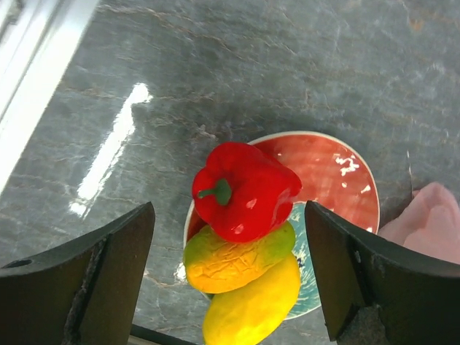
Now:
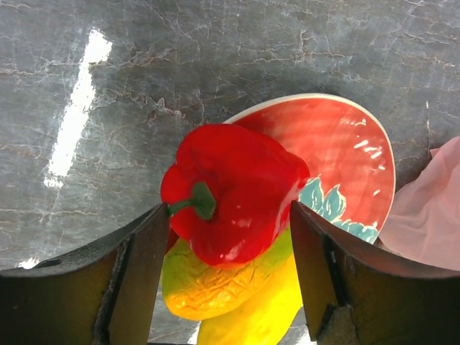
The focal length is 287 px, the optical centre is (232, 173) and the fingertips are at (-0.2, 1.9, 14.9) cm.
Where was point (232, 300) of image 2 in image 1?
[237, 276]
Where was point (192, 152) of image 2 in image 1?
[217, 158]
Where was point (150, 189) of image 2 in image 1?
[184, 191]
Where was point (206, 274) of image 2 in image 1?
[220, 250]
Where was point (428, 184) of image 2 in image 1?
[410, 219]
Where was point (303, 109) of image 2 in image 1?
[304, 143]
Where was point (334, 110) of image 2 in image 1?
[327, 146]
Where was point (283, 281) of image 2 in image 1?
[279, 277]
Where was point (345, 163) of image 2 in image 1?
[338, 192]
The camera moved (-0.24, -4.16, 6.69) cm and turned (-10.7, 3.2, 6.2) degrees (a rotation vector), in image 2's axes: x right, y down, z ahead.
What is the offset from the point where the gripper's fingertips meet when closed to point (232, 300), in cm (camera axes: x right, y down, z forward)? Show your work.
Match in image 1: (237, 276)
Lens distortion: small
With the camera's turn undone = (237, 276) rotated by (10.7, -3.2, -6.2) degrees = (229, 219)
Shift in y = 219 - 300 = -81 px
Pixels from centre = 219 - 173 = 46 px
Depth = (focal length × move down - pixels from centre × move ahead) / shift = (287 × (-4.16) - 46 × 6.69) / (-81) = (-1193.92 - 307.74) / (-81) = -1501.66 / (-81) = 18.5 cm
Right of the camera = (x - centre x) × depth / focal length = (232 - 232) × 18.5 / 287 = 0.0 cm
Down from the camera = (y - centre y) × depth / focal length = (300 - 173) × 18.5 / 287 = 8.2 cm
Offset = (right, down, depth) - fingertips = (0.0, 8.2, 18.5) - (-0.2, 1.9, 14.9) = (0.2, 6.3, 3.6) cm
Between the fingers? no
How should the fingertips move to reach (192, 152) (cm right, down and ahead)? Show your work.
Match in image 1: (217, 158)
Lens distortion: small
With the camera's turn undone = (217, 158) rotated by (10.7, -3.2, -6.2) degrees = (196, 106)
Shift in y = 106 - 152 = -46 px
Pixels from centre = 106 - 173 = -67 px
Depth = (focal length × move down - pixels from centre × move ahead) / shift = (287 × (-4.16) - (-67) × 6.69) / (-46) = (-1193.92 - (-448.23)) / (-46) = -745.69 / (-46) = 16.2 cm
Right of the camera = (x - centre x) × depth / focal length = (192 - 232) × 16.2 / 287 = -2.3 cm
Down from the camera = (y - centre y) × depth / focal length = (152 - 173) × 16.2 / 287 = -1.2 cm
Offset = (right, down, depth) - fingertips = (-2.3, -1.2, 16.2) - (-0.2, 1.9, 14.9) = (-2.1, -3.1, 1.3) cm
Between the fingers? no
